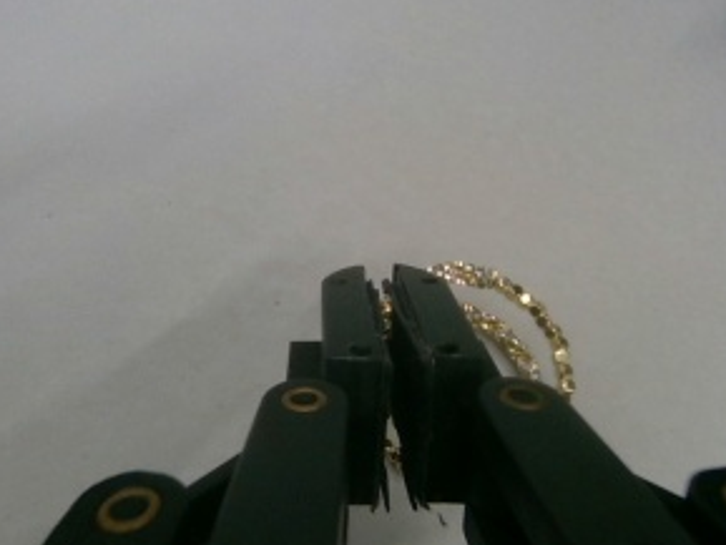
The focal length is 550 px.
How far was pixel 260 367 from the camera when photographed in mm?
123

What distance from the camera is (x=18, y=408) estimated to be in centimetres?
10.7

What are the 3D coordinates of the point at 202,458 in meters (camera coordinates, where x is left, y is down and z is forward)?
(0.034, 0.039, 0.111)

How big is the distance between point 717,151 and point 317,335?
0.151 m

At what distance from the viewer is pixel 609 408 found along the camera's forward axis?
137 millimetres

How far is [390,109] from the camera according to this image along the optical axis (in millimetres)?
168

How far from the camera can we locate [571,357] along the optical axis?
5.55 inches

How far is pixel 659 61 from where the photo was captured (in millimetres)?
206

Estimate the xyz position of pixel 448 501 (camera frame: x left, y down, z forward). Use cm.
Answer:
(-1.3, 3.4, 8.2)

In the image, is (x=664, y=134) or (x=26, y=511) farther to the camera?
(x=664, y=134)

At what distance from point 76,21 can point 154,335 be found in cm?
10.6

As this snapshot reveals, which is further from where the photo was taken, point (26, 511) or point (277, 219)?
point (277, 219)

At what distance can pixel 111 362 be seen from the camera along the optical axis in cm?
11.6

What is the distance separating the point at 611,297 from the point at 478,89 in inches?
3.06

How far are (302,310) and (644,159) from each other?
12.3cm

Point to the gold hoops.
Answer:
(523, 325)

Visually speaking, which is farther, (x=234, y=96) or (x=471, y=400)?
(x=234, y=96)

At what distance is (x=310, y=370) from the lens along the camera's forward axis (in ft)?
0.282
